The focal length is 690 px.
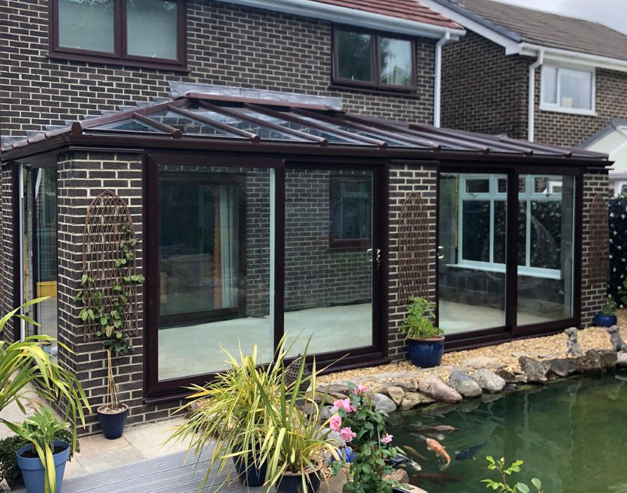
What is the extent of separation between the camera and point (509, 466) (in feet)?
19.0

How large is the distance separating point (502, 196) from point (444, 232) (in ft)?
3.64

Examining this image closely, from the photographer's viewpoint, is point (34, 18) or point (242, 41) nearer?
point (34, 18)

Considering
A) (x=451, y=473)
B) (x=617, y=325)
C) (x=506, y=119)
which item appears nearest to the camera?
(x=451, y=473)

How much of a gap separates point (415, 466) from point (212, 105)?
513 cm

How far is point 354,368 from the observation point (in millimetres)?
7906

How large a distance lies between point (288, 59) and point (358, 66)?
1349mm

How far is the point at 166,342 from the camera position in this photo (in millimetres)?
6625

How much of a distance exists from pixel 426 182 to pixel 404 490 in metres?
4.71

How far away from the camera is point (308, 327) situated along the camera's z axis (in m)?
7.75

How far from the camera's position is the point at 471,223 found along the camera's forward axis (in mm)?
9430

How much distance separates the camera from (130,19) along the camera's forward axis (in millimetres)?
9039

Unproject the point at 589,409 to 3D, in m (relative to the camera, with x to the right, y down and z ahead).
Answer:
(2.95, 1.75, 7.36)

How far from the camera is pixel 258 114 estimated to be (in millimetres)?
8547

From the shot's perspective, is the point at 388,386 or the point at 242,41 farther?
the point at 242,41

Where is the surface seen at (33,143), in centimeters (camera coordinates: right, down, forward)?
(-278, -102, 683)

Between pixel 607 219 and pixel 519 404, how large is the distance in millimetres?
4588

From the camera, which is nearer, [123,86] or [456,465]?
[456,465]

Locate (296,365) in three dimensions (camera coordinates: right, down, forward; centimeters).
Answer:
(-16, 113, 650)

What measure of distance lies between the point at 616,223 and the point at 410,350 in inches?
213

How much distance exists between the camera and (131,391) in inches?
248

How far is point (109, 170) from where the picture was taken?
6.12m

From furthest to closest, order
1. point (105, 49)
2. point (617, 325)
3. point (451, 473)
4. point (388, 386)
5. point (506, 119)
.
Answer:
point (506, 119), point (617, 325), point (105, 49), point (388, 386), point (451, 473)
